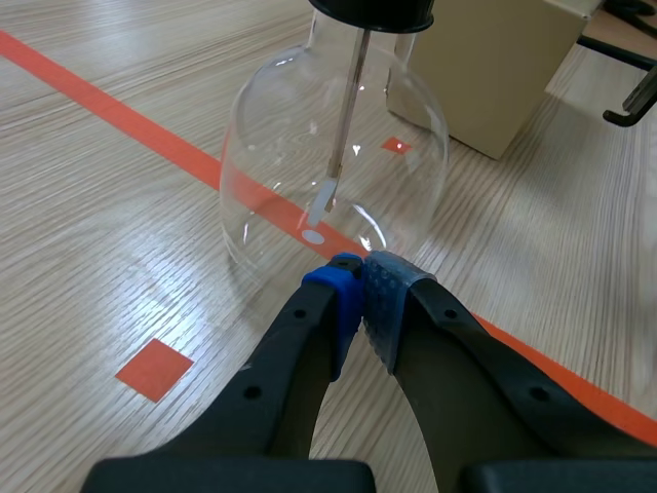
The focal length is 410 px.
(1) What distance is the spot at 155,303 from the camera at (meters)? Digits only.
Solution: 0.172
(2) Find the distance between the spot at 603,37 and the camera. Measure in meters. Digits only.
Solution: 0.565
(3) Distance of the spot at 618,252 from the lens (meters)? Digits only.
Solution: 0.256
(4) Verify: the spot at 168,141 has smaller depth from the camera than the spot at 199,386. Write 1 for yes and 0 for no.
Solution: 0
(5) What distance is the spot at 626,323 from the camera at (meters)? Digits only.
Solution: 0.216
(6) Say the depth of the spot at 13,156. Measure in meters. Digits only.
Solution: 0.211
